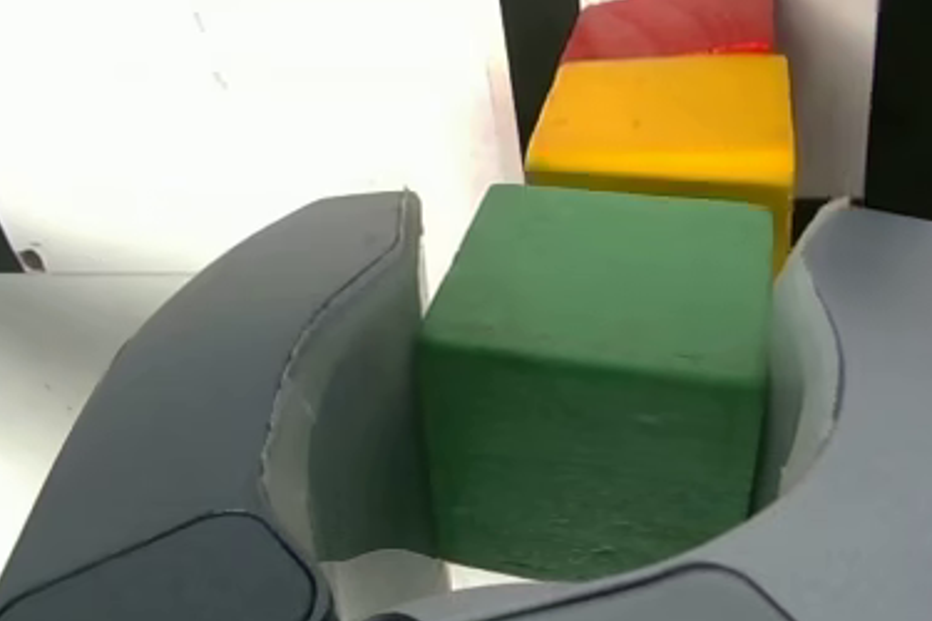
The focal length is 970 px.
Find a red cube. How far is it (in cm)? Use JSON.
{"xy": [679, 18], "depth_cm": 19.4}
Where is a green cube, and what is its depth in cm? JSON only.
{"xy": [600, 371], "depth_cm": 10.3}
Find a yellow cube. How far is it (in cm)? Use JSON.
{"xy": [667, 122], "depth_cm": 15.8}
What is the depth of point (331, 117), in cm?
25.0
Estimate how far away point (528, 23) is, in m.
0.222
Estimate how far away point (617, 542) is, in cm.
11.5
